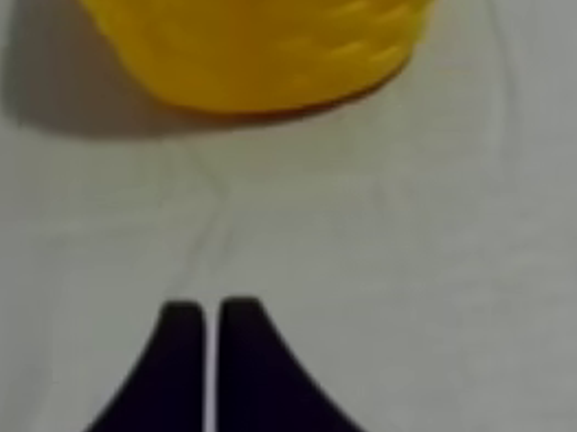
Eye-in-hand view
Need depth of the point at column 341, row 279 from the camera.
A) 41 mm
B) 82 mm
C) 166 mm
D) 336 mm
D) 336 mm

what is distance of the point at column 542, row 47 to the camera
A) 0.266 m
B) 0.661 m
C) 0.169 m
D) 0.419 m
D) 0.419 m

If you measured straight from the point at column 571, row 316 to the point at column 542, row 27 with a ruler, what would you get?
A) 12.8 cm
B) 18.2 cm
B) 18.2 cm

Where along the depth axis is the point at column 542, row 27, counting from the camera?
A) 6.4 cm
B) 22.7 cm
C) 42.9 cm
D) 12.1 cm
C) 42.9 cm

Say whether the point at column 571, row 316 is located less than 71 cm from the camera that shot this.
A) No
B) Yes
B) Yes

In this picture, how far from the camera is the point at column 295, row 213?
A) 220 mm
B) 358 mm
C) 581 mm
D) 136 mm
B) 358 mm

